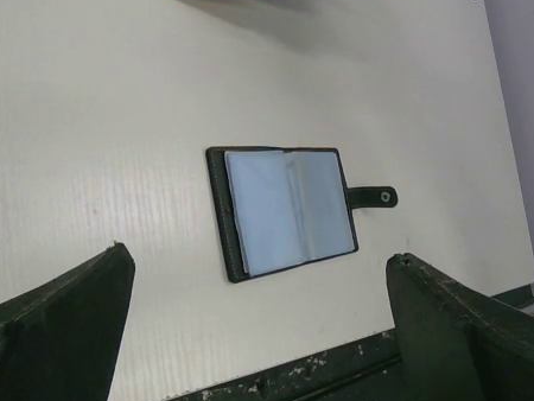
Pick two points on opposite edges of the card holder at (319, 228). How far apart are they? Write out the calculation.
Physical span ~ 10.0 cm
Opposite edges: (296, 148), (316, 261)
Span in the image = sqrt((316 - 296)**2 + (261 - 148)**2) = 115 px
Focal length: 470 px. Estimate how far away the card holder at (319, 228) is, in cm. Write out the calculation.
Distance from the camera = focal length * physical span / span in the image = 470 * 10.0 / 115 = 40.9 cm
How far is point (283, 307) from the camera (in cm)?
37.7
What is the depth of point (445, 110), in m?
0.648
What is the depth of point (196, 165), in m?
0.343
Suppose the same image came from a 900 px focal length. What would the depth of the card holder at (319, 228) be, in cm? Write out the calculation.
Distance from the camera = focal length * physical span / span in the image = 900 * 10.0 / 115 = 78.3 cm
